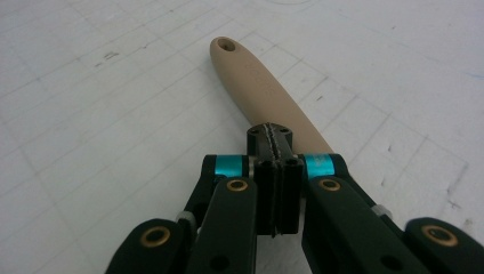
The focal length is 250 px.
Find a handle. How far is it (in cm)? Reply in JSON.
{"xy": [266, 104], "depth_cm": 10.5}
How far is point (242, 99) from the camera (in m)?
0.11
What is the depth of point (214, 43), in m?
0.14
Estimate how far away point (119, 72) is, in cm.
14.0
